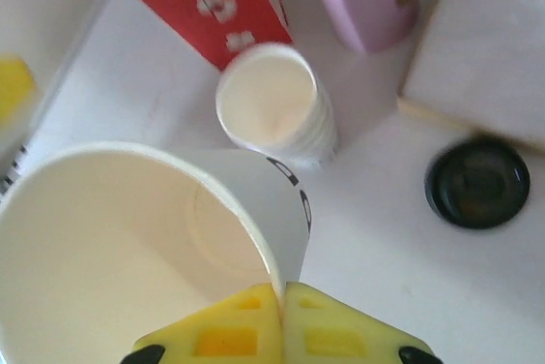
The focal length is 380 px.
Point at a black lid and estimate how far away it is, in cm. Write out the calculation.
Position in the image: (476, 187)
Edges: (458, 145), (497, 225)
Size in pixels = sqrt((497 - 458)^2 + (225 - 145)^2) = 89 px
Real size: about 8.1 cm
Distance = focal length * real size / size in pixels = 380 * 8.1 / 89 = 34.6 cm
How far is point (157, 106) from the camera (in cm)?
54.8
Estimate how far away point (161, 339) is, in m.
0.066
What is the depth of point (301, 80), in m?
0.315
